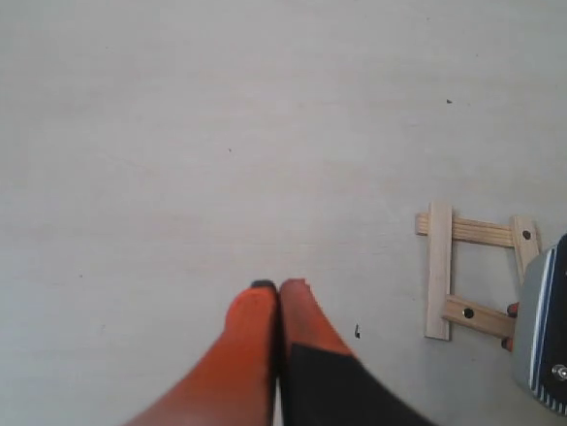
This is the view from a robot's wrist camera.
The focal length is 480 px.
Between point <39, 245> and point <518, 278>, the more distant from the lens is point <518, 278>.
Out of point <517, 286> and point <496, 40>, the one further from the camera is point <496, 40>.
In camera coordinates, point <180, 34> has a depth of 44.6cm.
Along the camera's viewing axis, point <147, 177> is 38.8cm out.
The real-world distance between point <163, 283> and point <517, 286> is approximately 28.9cm.
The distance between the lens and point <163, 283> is 35.9cm.
